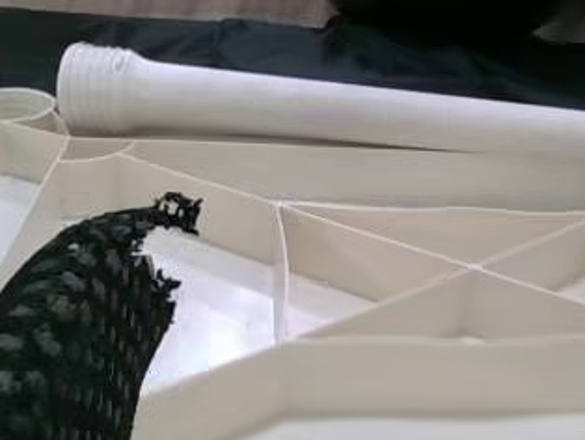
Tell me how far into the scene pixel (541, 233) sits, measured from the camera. roughly 37.2 cm
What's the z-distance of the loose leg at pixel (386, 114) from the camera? roughly 43.5 cm
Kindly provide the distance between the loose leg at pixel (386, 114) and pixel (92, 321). roughly 37.2 cm
